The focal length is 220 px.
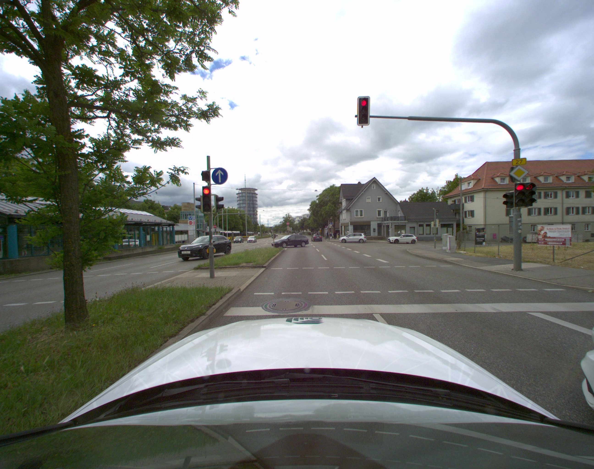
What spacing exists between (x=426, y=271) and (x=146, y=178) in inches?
370

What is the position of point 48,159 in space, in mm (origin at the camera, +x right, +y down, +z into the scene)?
(-3322, -953, 2917)

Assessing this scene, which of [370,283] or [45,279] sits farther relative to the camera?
[45,279]

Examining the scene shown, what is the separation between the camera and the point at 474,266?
9543 millimetres

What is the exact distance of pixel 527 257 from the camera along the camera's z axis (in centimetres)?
1028

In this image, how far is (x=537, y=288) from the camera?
5907 mm

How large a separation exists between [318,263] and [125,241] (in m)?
8.63

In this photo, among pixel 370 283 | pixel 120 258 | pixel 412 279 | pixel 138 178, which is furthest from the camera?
pixel 120 258

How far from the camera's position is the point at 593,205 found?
39517mm

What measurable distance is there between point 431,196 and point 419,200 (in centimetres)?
258

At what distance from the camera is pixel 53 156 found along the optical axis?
264 cm

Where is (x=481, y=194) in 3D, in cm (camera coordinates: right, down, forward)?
(3256, -683, 4006)

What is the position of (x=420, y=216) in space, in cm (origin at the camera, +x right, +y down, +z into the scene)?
(2164, -296, 4022)

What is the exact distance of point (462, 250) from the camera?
1562 centimetres

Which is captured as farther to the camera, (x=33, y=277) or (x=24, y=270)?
(x=24, y=270)

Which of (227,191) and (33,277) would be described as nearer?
(227,191)

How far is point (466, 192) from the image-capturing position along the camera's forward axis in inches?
1683

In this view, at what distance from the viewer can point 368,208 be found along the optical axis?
1717 inches

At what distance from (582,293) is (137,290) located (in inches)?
431

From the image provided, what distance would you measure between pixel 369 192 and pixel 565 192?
33.9 metres

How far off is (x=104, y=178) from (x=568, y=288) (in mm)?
10982

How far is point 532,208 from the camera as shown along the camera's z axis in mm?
41269

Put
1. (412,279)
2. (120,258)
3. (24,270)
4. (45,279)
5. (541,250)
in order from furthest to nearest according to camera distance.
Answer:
(120,258)
(541,250)
(24,270)
(45,279)
(412,279)
